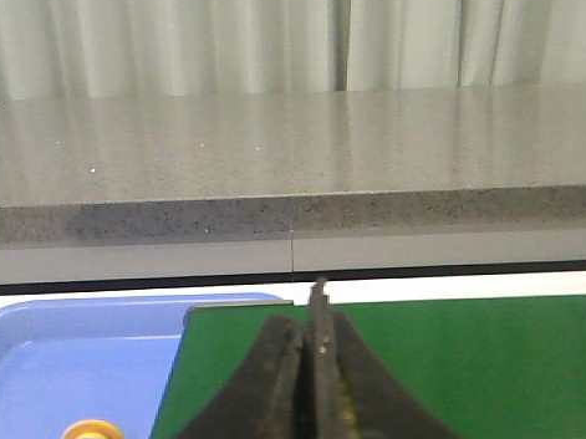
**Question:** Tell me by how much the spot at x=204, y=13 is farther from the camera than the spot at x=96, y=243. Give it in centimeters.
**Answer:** 45.7cm

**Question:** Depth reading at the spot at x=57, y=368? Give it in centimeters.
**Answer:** 50.0cm

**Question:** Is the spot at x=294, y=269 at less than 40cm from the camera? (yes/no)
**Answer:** No

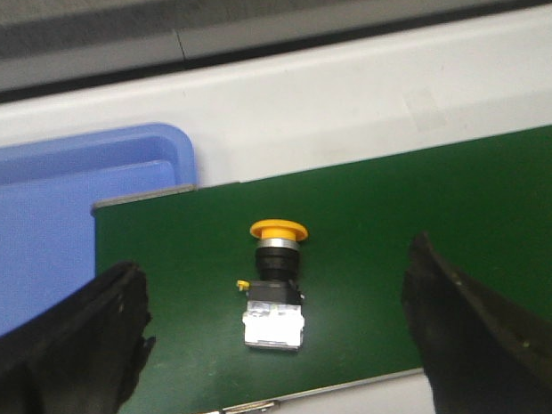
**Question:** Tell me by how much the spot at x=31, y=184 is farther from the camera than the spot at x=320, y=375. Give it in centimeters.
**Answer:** 13.0cm

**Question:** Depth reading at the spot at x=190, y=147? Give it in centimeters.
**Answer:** 38.0cm

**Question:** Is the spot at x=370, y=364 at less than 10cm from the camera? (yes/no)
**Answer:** No

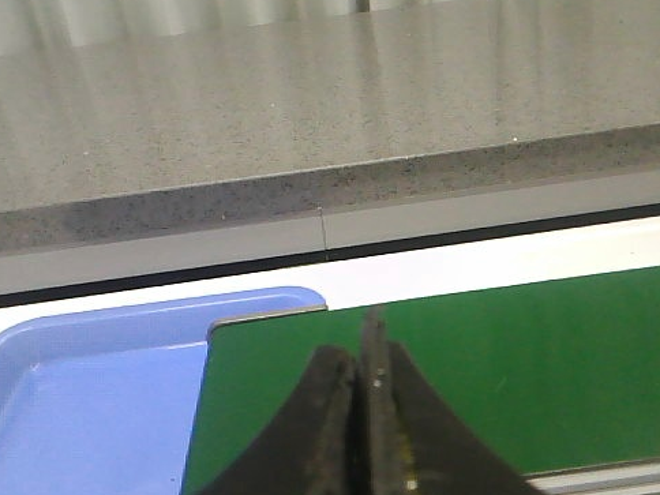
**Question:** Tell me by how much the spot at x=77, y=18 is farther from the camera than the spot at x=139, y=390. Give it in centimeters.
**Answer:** 56.6cm

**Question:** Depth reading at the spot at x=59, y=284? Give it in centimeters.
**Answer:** 62.6cm

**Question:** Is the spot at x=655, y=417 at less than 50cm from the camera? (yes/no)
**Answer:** Yes

